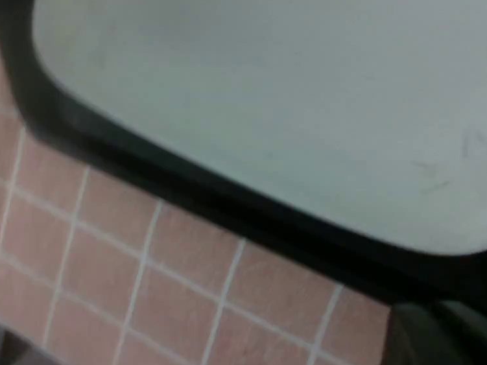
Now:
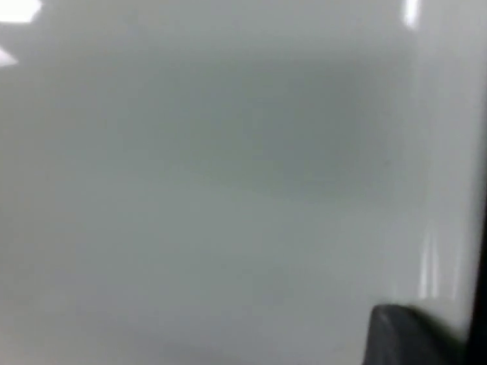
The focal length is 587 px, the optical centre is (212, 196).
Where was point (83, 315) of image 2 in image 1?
[301, 103]
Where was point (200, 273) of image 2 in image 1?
[414, 79]
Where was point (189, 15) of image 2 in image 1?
out of view
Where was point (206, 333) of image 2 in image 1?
[400, 122]
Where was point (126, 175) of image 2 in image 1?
[387, 5]
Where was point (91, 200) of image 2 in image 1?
[349, 19]
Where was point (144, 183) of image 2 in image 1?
[398, 12]
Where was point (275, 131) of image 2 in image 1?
out of view
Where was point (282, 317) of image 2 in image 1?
[463, 114]
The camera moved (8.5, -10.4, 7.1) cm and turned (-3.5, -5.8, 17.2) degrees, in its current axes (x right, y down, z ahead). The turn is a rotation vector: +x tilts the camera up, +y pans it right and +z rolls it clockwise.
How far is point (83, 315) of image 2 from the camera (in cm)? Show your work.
Same point in image 1: (301, 103)
Lens distortion: small
Corrected for the turn = (301, 103) rotated by (3.5, 5.8, -17.2) degrees = (325, 32)
Parallax in y = 32 - 315 = -283 px
Pixels from centre = 32 - 196 = -164 px
Depth = (focal length * move down - pixels from centre * move ahead) / parallax = (587 * (-10.4) - (-164) * 7.1) / (-283) = (-6104.8 - (-1164.4)) / (-283) = -4940.4 / (-283) = 17.5 cm
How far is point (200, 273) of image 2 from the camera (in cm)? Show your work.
Same point in image 1: (414, 79)
Lens distortion: small
Corrected for the turn = (414, 79) rotated by (3.5, 5.8, -17.2) degrees = (434, -31)
Parallax in y = -31 - 273 = -304 px
Pixels from centre = -31 - 196 = -227 px
Depth = (focal length * move down - pixels from centre * move ahead) / parallax = (587 * (-10.4) - (-227) * 7.1) / (-304) = (-6104.8 - (-1611.7)) / (-304) = -4493.1 / (-304) = 14.8 cm
